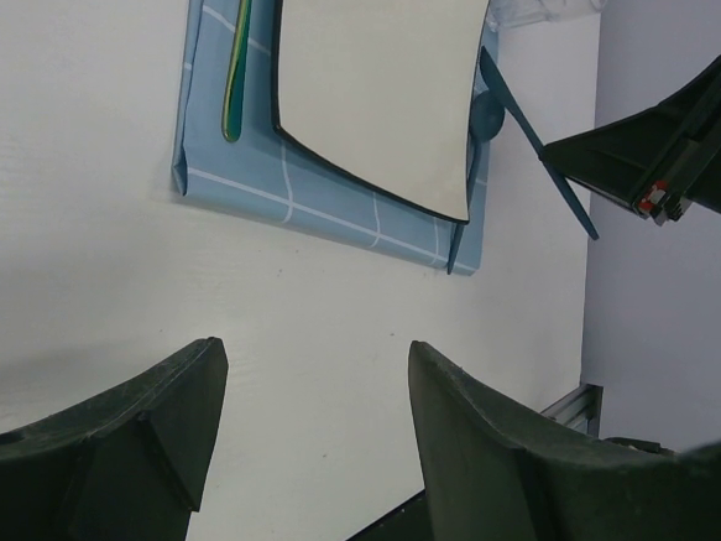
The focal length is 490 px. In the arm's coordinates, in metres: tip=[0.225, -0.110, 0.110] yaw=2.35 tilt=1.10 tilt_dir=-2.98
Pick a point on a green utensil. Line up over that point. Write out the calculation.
Green utensil: pixel (235, 67)
Spot straight below the gripper: (147, 316)
Gap right in the picture: about 0.047 m
Gap up in the picture: about 0.123 m
Picture right, in the arm's axes = (cos(yaw), sin(yaw)) = (cos(2.35), sin(2.35)) = (-0.703, 0.711)
Picture up, in the arm's axes = (-sin(yaw), cos(yaw)) = (-0.711, -0.703)
Move = gap right * picture right + gap up * picture up = 0.047 * (-0.703, 0.711) + 0.123 * (-0.711, -0.703) = (-0.120, -0.053) m
New position = tip + move = (0.225, -0.110) + (-0.120, -0.053) = (0.105, -0.163) m
Distance to move = sqrt((-0.120)^2 + (-0.053)^2) = 0.131 m
Lined up already (within 0.02 m)? 0.131 >= 0.02, so no
